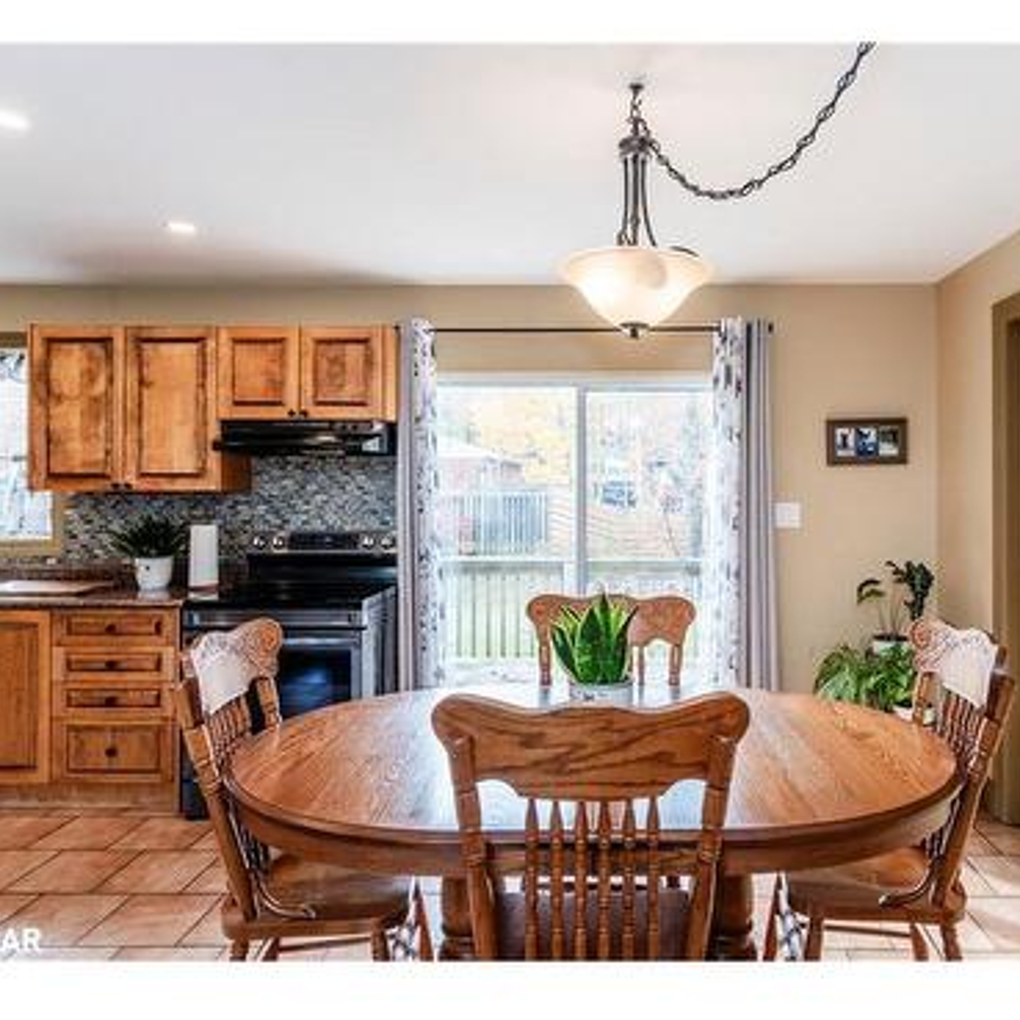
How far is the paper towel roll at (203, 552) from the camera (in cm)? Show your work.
Opposite edges: (203, 523), (203, 590)
Actual size ≈ 32.4 cm
Size in pixels = 590 − 523 = 67 px
Focal length ≈ 810 px
Distance from the camera = focal length × actual size / size in pixels = 810 × 32.4 / 67 = 391.7 cm
